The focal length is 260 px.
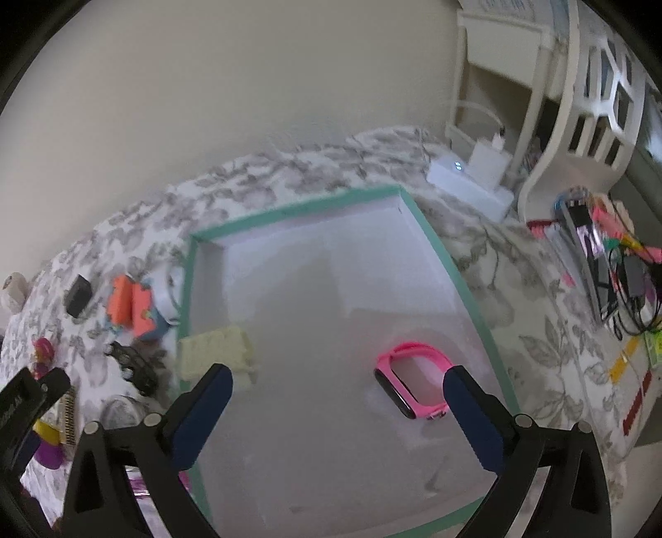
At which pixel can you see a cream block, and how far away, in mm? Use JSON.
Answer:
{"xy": [215, 352], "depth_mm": 148}

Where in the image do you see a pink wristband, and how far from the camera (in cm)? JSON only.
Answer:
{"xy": [414, 383], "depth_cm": 17.5}

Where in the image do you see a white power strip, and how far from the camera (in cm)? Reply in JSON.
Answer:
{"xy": [468, 182], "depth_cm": 26.1}

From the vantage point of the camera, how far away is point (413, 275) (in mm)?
225

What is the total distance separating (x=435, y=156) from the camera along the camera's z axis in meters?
0.345

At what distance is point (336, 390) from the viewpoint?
0.580 feet

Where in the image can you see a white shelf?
(579, 137)

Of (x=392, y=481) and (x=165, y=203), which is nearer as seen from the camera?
(x=392, y=481)

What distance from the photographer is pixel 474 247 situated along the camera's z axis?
0.796 ft

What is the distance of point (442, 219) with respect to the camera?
26.6 cm

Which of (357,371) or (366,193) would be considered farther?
(366,193)

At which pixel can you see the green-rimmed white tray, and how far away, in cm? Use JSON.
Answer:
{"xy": [290, 213], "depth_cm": 25.0}

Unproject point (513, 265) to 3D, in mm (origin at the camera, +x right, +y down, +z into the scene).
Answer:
(194, -29, 228)

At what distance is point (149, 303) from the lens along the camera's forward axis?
0.685ft

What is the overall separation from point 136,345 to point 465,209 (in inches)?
16.16

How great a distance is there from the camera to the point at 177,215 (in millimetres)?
306

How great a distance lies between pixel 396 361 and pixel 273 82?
436 millimetres

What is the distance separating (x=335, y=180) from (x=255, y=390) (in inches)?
10.46

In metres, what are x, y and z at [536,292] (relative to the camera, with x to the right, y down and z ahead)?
(0.213, 0.002, 0.208)

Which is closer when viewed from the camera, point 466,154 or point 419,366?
point 419,366

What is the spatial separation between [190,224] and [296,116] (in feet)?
0.845

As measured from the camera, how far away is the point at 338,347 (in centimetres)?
19.4
